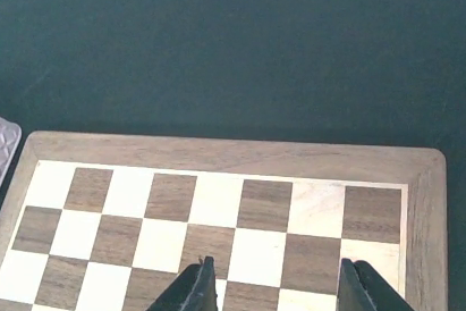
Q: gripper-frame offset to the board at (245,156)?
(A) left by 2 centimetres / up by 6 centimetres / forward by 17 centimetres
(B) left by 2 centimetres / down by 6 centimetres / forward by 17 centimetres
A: B
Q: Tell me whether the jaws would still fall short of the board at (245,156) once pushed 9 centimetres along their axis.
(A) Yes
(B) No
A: A
